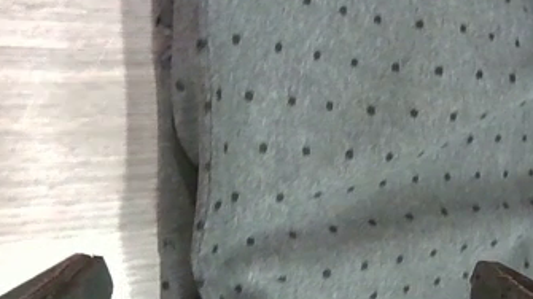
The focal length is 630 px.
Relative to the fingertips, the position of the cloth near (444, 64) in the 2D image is higher.
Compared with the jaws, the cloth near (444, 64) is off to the right.
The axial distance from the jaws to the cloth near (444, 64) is 15 cm.
